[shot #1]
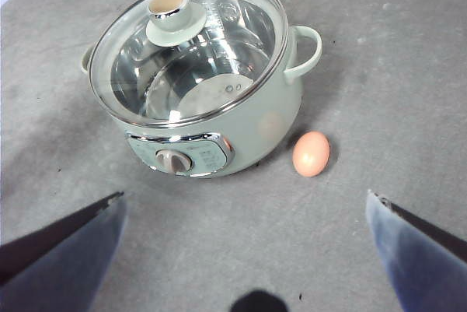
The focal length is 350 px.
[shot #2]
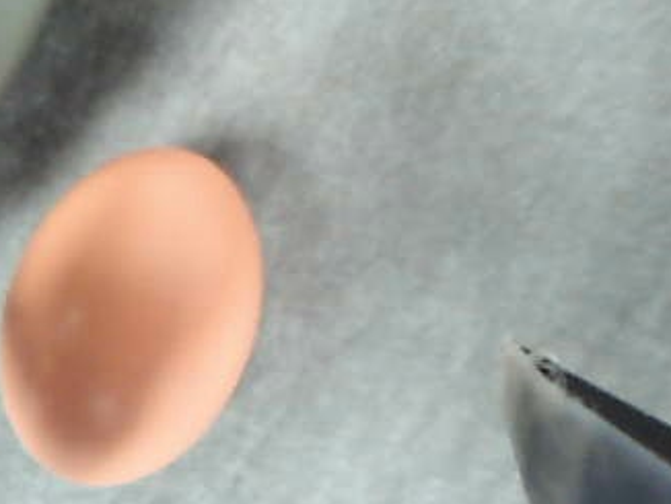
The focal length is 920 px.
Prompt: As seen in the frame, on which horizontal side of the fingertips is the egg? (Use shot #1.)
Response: right

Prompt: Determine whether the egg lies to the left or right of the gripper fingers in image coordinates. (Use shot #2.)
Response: left

